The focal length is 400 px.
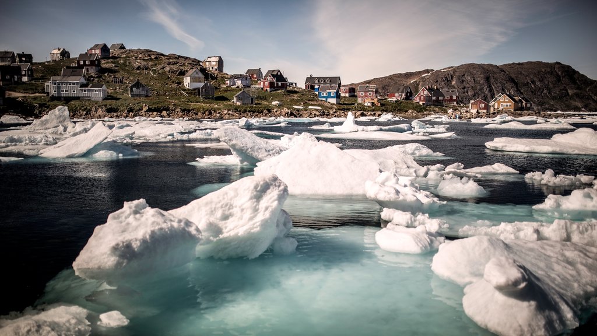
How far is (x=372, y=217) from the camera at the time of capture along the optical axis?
12242 millimetres

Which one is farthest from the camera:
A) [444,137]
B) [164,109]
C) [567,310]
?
[164,109]

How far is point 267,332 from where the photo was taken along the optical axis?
5.93 meters

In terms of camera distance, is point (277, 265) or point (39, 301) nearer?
point (39, 301)

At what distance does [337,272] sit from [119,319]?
4040 millimetres

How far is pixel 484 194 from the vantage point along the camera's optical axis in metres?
15.3

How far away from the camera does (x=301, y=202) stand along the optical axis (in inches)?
548

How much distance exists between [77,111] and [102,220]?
70.4 m

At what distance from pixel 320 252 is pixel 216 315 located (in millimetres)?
3372

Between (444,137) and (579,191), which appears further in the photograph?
(444,137)

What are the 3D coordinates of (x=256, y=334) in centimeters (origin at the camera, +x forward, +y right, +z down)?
(586, -61, 245)

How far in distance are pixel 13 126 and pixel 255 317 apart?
187ft

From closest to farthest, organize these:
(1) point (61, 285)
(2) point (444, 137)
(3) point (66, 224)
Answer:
(1) point (61, 285) < (3) point (66, 224) < (2) point (444, 137)

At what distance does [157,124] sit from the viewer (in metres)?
44.6

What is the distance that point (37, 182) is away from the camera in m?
17.5

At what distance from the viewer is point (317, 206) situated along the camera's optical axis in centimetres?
1342

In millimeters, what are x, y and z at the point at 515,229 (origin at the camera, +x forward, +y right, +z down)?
(9852, 5370, 1525)

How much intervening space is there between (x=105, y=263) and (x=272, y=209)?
3315 mm

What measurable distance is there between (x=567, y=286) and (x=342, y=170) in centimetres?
899

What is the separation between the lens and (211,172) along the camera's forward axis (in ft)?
67.2

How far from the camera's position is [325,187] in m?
14.8

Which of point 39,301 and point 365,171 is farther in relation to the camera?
point 365,171

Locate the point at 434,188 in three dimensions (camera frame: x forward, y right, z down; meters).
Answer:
(16.33, 5.59, 0.85)
